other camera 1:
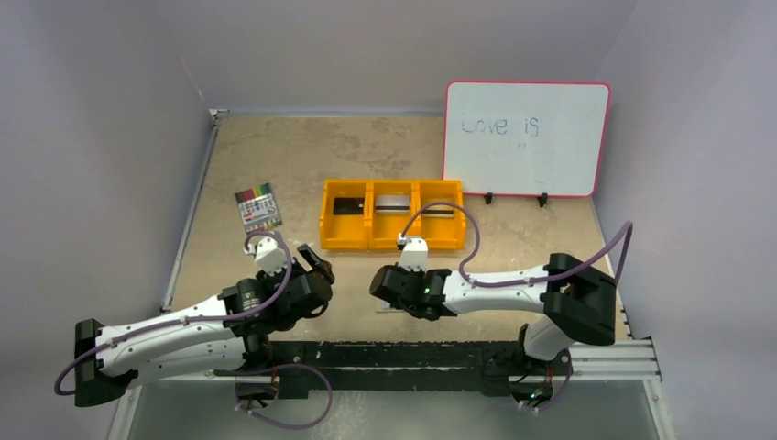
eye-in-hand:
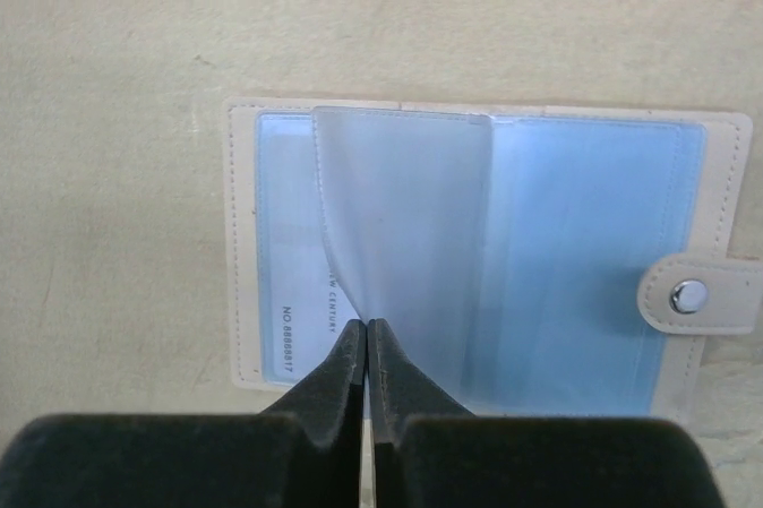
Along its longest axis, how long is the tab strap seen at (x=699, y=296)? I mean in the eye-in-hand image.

Around 3.7 centimeters.

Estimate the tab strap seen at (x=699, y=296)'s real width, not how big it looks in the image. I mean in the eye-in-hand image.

Around 2.6 centimeters.

